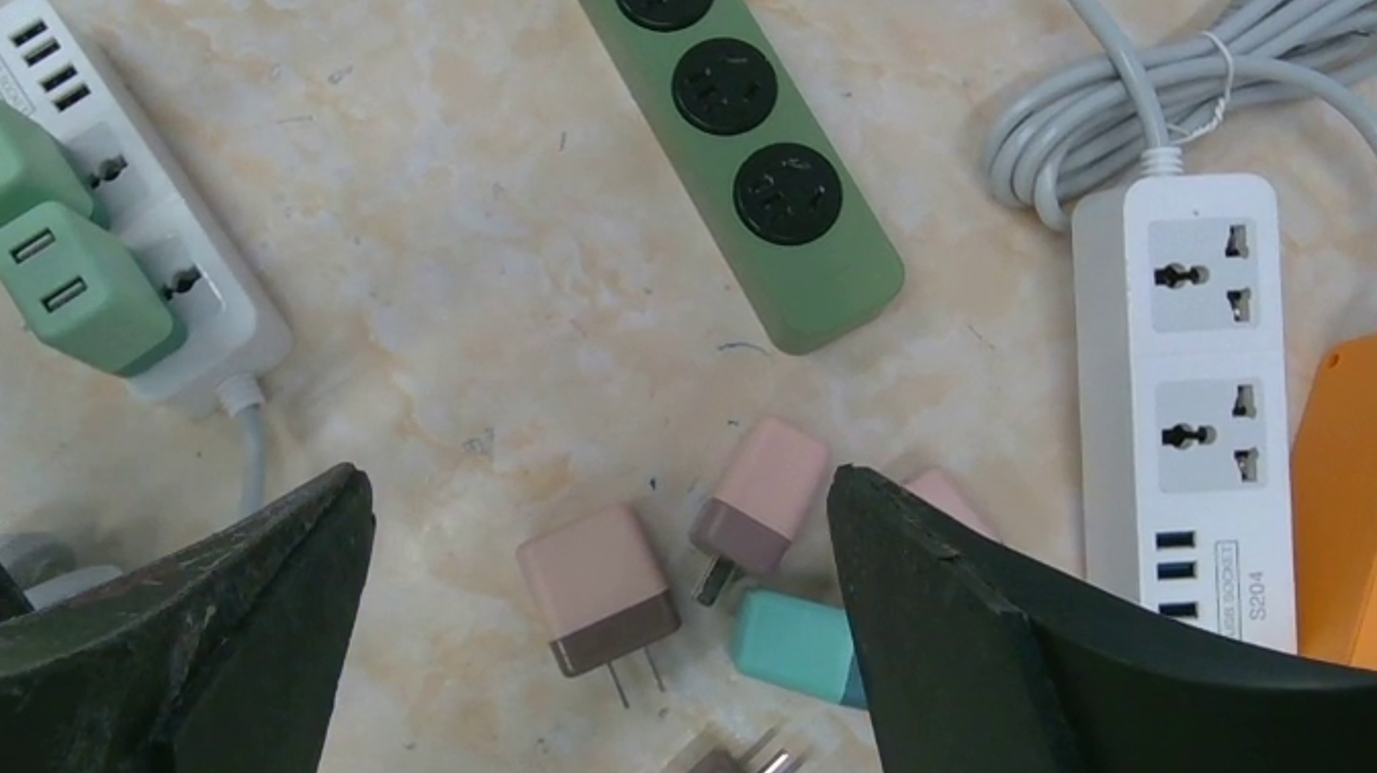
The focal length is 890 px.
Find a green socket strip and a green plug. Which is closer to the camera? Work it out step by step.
Green socket strip: at (807, 250), depth ≈ 29.8 cm
Green plug: at (91, 303), depth ≈ 24.3 cm
Depths: 24.3 < 29.8
Answer: green plug
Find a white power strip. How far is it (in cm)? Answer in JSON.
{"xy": [1175, 242], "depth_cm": 27.0}
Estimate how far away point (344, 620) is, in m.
0.133
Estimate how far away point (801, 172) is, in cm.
30.2
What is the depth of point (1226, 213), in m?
0.270
